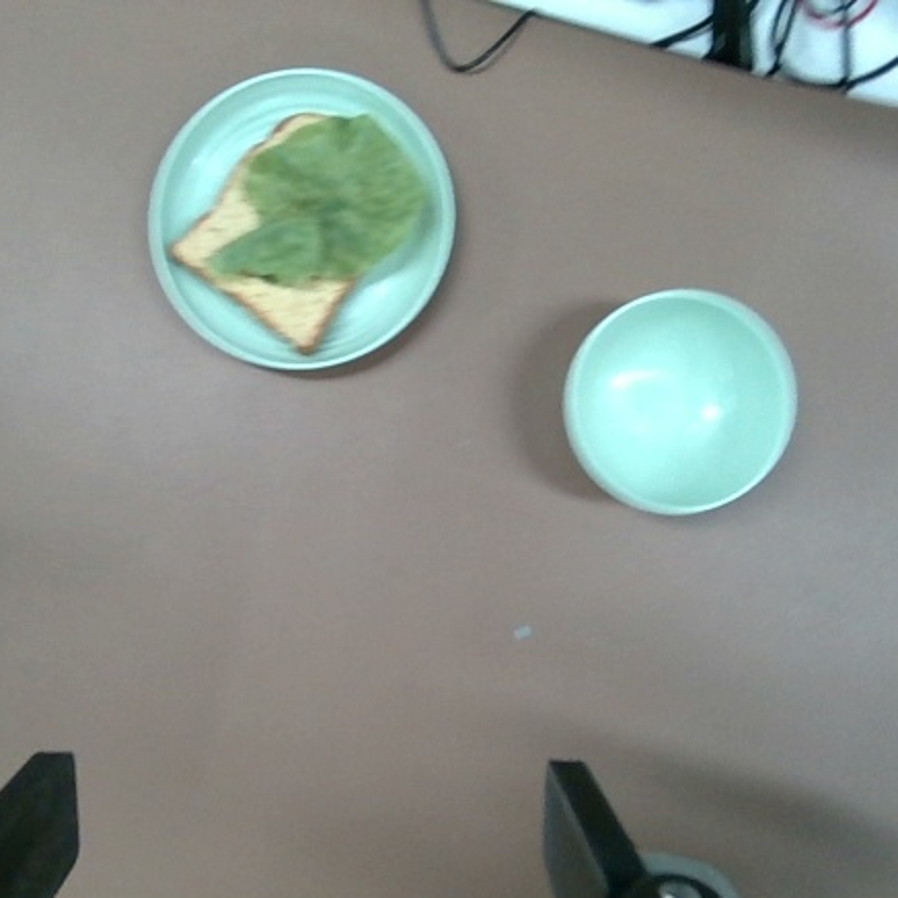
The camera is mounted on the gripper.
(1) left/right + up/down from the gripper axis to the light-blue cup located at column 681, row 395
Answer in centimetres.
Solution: 21.9 centimetres right and 10.0 centimetres up
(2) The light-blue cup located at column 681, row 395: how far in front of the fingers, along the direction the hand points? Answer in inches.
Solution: Approximately 14.4 inches
